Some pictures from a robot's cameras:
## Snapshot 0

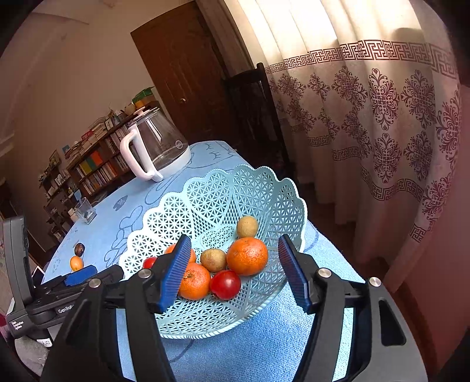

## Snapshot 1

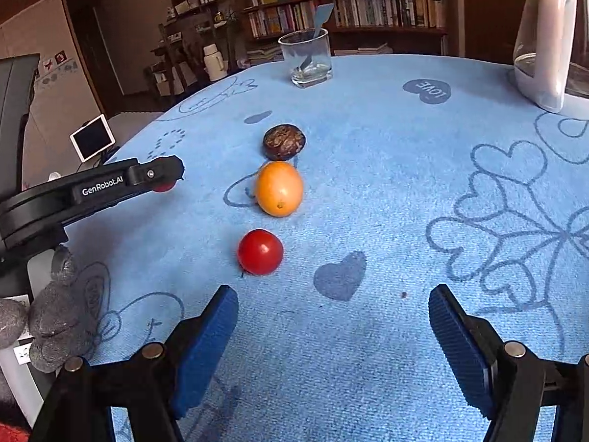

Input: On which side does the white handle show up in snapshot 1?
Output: right
